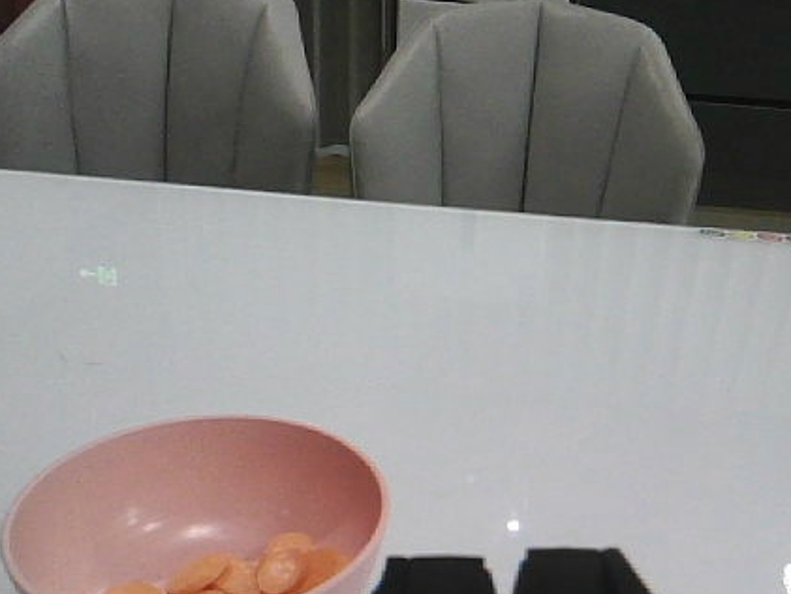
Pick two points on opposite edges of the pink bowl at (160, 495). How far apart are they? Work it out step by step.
Actual span ≈ 12.3 cm
Edges: (2, 556), (376, 556)
Span in pixels = 376 - 2 = 374 px
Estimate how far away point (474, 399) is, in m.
0.552
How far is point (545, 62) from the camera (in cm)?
126.0
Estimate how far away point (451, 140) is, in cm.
126.0
